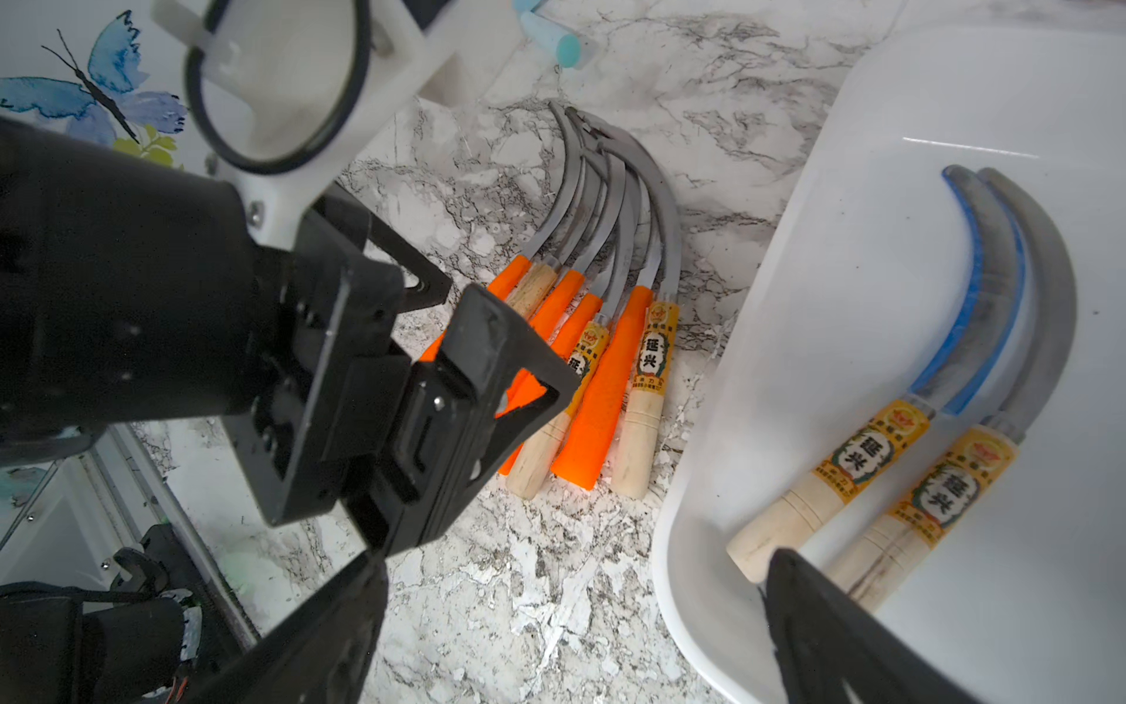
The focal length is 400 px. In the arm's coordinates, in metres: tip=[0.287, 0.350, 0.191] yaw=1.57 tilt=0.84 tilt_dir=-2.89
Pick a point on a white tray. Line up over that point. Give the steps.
White tray: at (1010, 609)
Going straight down, the gripper lands at: (641, 529)
Gap right in the image ~ 0.184 m
Gap up in the image ~ -0.031 m
Image right, in the arm's axes = (cos(yaw), sin(yaw)) = (cos(1.57), sin(1.57)) = (0.001, 1.000)
Image up, in the arm's axes = (-sin(yaw), cos(yaw)) = (-1.000, 0.001)
Move = gap right * image right + gap up * image up = 0.184 * (0.001, 1.000) + (-0.031) * (-1.000, 0.001) = (0.031, 0.184) m
New position = tip + move = (0.287, 0.350) + (0.031, 0.184) = (0.318, 0.534) m
Distance to move = sqrt(0.031**2 + 0.184**2) = 0.187 m
Lined up before moving (within 0.02 m)? 0.187 >= 0.02, so no
